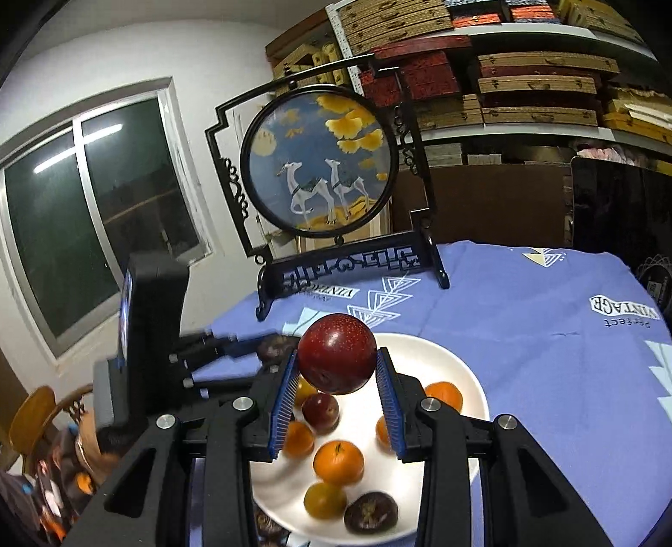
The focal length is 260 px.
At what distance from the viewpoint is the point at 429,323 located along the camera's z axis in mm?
375

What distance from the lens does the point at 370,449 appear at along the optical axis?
0.21 m

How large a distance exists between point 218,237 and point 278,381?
1.41m

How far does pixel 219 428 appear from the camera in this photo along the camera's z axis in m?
0.06

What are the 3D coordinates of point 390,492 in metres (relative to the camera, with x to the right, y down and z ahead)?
(0.047, 0.188, 0.165)

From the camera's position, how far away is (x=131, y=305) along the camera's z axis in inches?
3.61

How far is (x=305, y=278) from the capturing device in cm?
56.6

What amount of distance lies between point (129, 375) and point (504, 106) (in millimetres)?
1253

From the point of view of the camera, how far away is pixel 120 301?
38.94 inches

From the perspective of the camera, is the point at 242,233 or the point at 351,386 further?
the point at 242,233

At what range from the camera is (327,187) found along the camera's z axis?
1.576 feet

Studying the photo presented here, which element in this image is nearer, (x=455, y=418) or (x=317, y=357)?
(x=455, y=418)

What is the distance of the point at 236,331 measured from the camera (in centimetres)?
50.3

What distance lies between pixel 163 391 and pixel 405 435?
0.12 meters

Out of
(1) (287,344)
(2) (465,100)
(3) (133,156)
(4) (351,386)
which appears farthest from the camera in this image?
(3) (133,156)

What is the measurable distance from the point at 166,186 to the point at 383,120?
1293mm

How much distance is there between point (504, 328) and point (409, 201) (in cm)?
95.7

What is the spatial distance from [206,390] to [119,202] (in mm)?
1415

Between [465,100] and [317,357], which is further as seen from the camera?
[465,100]

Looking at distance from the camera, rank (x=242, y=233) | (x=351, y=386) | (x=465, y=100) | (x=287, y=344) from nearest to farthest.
1. (x=351, y=386)
2. (x=287, y=344)
3. (x=242, y=233)
4. (x=465, y=100)

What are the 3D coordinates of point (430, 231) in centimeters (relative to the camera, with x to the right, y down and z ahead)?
(18.3, -8.3, 48.4)

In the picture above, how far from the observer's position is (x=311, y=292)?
1.878 feet

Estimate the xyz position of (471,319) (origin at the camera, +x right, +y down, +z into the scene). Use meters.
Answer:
(0.203, 0.067, 0.352)
